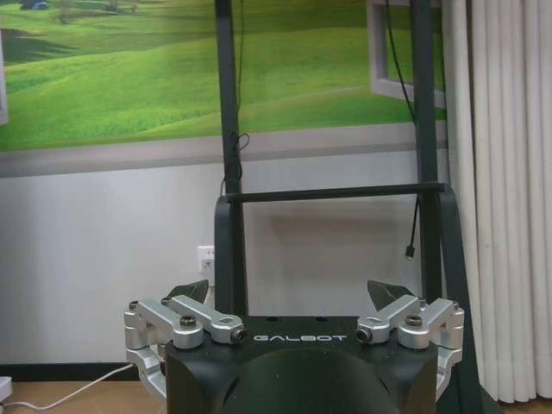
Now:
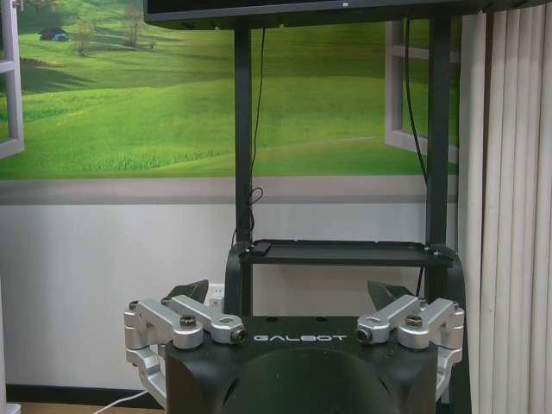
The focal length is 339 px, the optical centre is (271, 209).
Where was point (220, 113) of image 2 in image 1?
[204, 72]
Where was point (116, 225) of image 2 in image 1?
[104, 192]
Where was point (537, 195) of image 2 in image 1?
[527, 126]
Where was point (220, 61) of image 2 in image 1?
[202, 21]
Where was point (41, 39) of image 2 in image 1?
[21, 8]
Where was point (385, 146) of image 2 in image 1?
[371, 95]
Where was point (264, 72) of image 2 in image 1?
[246, 29]
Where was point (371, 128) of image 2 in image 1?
[356, 77]
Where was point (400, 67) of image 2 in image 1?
[382, 15]
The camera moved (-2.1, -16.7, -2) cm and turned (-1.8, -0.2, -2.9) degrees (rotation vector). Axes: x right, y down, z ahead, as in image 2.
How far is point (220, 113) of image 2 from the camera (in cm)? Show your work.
Same point in image 1: (204, 72)
Lens distortion: small
With the camera's turn undone = (204, 72) rotated by (1.8, 0.2, 2.9) degrees = (212, 56)
Disparity in y = 56 - 113 = -57 px
Pixels from centre = 56 - 209 = -153 px
Depth = (focal length · move down - pixels from centre · move ahead) / disparity = (339 · (-16.7) - (-153) · (-2)) / (-57) = (-5661.3 - 306) / (-57) = -5967.3 / (-57) = 104.7 cm
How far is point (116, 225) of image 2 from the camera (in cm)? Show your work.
Same point in image 1: (104, 192)
Lens distortion: small
With the camera's turn undone = (104, 192) rotated by (1.8, 0.2, 2.9) degrees = (106, 173)
Disparity in y = 173 - 225 = -52 px
Pixels from centre = 173 - 209 = -36 px
Depth = (focal length · move down - pixels from centre · move ahead) / disparity = (339 · (-16.7) - (-36) · (-2)) / (-52) = (-5661.3 - 72) / (-52) = -5733.3 / (-52) = 110.3 cm
